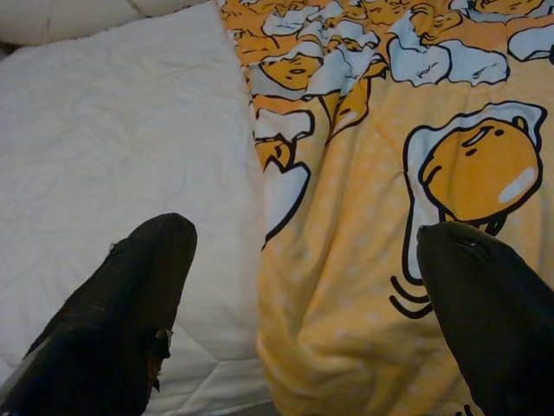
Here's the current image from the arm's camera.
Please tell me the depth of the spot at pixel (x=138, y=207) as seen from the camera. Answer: approx. 43.8 centimeters
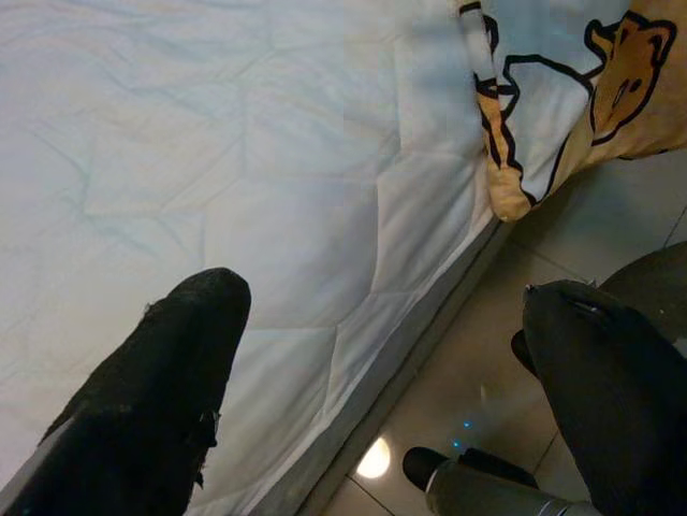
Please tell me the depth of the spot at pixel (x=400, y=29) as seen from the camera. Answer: approx. 32.7 centimeters
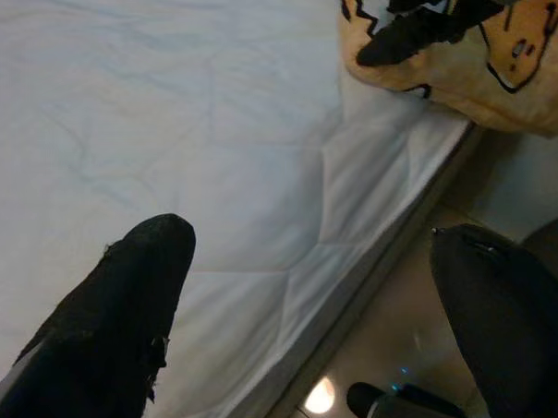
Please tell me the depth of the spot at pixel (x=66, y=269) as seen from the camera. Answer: approx. 30.4 centimeters
